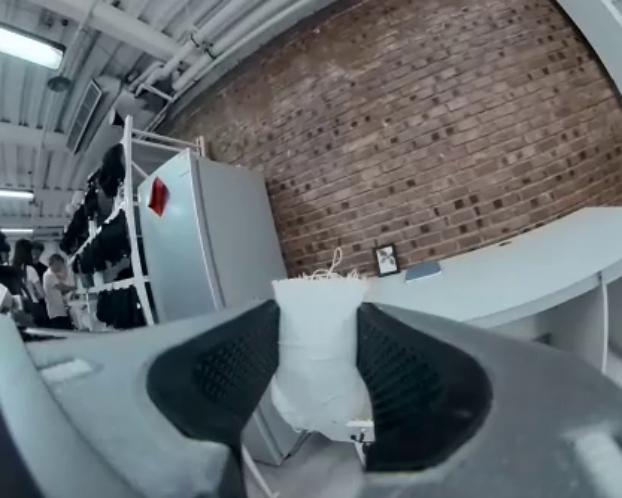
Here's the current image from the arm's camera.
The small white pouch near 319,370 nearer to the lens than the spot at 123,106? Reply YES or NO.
YES
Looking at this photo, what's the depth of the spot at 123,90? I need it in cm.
134.8 cm
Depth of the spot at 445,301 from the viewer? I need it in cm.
59.3 cm
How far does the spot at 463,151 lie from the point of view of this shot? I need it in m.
0.871 m
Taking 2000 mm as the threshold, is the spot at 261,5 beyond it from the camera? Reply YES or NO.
NO
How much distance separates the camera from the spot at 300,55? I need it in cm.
113.7 cm
